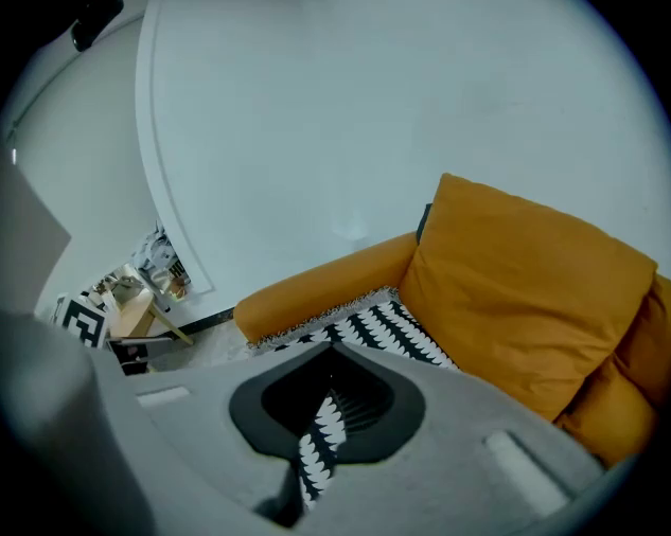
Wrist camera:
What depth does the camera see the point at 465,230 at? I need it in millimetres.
269 millimetres

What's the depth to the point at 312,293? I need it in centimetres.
36.5 centimetres

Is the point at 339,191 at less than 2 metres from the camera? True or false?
true

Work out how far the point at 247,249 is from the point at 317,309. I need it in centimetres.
72.1 centimetres

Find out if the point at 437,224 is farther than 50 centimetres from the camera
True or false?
false

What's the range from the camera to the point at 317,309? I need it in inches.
14.8 inches

